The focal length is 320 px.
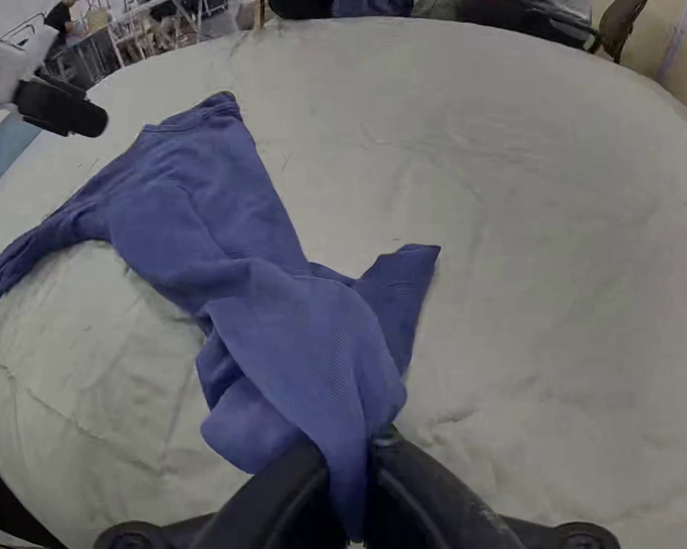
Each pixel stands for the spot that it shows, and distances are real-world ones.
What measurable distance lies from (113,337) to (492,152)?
39.1 centimetres

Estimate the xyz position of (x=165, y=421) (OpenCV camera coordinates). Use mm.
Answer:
(-118, 95, 172)

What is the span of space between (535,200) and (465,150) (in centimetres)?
9.1

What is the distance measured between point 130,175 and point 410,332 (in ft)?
1.246

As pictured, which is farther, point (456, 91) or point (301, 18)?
point (301, 18)

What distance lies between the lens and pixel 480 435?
151 mm

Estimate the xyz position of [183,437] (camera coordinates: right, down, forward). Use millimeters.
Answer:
(-102, 101, 166)

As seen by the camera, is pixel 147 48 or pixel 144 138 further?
pixel 147 48

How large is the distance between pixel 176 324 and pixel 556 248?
0.982ft

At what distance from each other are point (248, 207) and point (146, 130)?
0.987ft

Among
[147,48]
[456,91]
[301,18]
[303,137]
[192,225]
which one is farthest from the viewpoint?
[147,48]

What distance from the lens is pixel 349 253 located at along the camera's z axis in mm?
232

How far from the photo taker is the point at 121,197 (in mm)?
304

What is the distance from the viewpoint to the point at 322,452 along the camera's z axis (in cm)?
8.5

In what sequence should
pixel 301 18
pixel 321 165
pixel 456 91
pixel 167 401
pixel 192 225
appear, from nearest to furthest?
pixel 167 401 < pixel 192 225 < pixel 321 165 < pixel 456 91 < pixel 301 18

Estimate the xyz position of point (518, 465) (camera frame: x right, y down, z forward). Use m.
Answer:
(0.097, 0.107, 0.138)

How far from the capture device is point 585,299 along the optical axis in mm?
188

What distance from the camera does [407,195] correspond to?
261 mm

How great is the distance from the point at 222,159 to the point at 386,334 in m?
0.258

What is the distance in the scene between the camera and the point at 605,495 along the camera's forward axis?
0.113 meters

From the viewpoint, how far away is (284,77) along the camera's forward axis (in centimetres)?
45.1

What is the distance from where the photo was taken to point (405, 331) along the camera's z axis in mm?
189

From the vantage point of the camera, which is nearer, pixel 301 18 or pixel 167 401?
pixel 167 401
